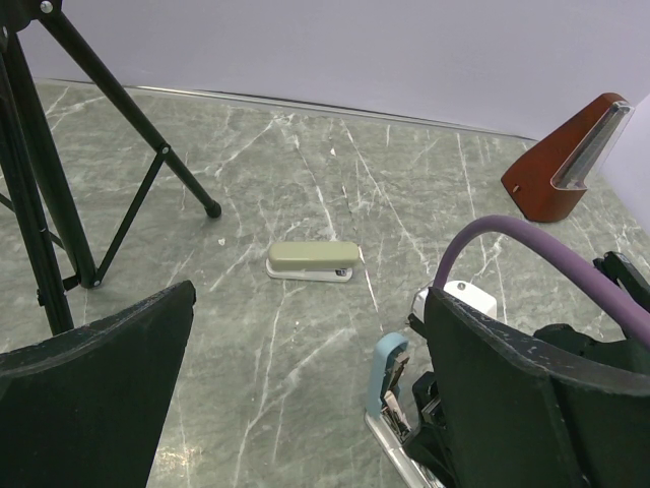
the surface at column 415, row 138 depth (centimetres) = 71.9
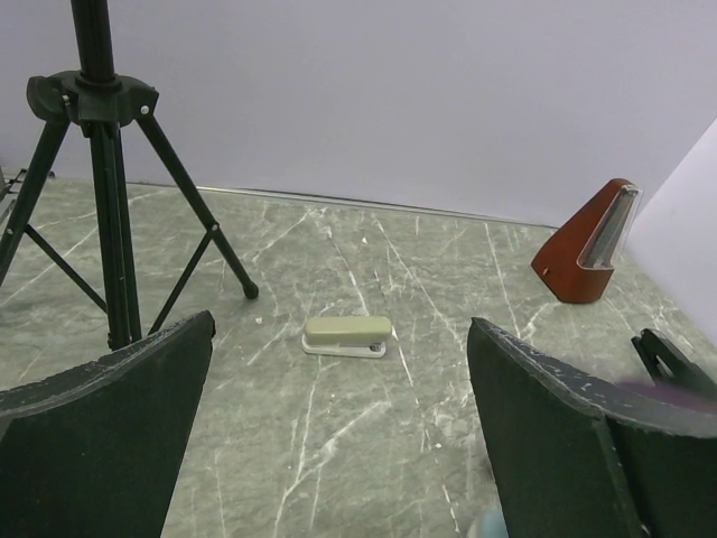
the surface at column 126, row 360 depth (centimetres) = 9.9
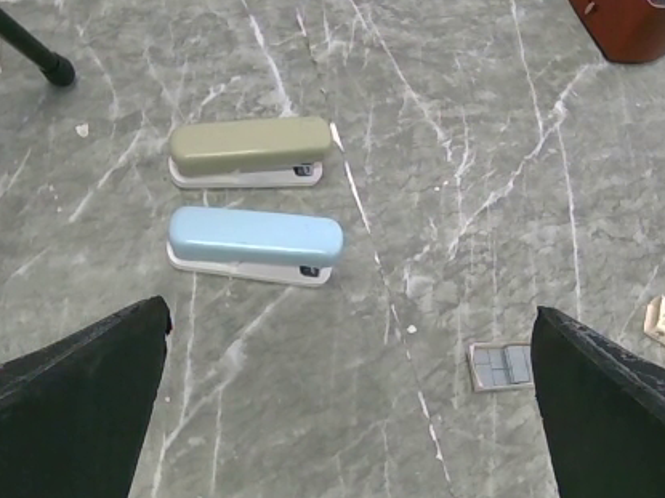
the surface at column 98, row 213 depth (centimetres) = 40.4
